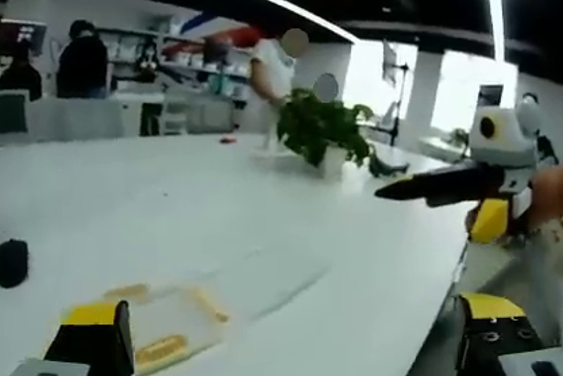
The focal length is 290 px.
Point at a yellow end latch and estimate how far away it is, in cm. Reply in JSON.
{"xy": [492, 221], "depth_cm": 18.5}
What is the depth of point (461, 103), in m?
4.485
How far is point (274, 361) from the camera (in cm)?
26.1
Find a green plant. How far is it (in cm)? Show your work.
Pixel: (311, 123)
Edges: (280, 119), (367, 143)
Span in pixels = √((367 − 280)² + (143 − 119)²) = 90 px
Real span ≈ 30.9 cm
Distance = focal length × real span ÷ span in pixels = 290 × 30.9 ÷ 90 = 99.6 cm
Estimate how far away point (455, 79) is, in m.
4.522
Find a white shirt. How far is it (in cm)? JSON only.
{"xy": [257, 119], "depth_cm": 182.3}
